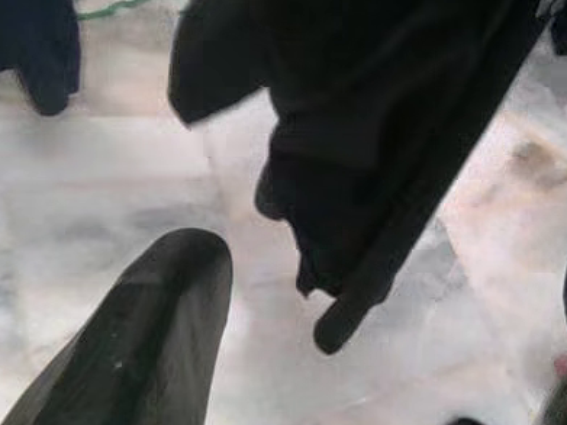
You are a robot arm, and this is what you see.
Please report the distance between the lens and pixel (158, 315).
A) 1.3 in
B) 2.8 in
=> B) 2.8 in
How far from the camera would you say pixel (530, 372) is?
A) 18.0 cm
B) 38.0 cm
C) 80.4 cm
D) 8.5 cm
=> C) 80.4 cm
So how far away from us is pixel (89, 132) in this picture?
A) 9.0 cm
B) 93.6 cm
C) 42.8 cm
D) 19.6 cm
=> B) 93.6 cm
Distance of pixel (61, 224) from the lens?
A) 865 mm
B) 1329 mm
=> A) 865 mm
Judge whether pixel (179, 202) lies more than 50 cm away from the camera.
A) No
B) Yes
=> B) Yes
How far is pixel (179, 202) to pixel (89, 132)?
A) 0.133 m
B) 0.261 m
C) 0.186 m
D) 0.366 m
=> C) 0.186 m
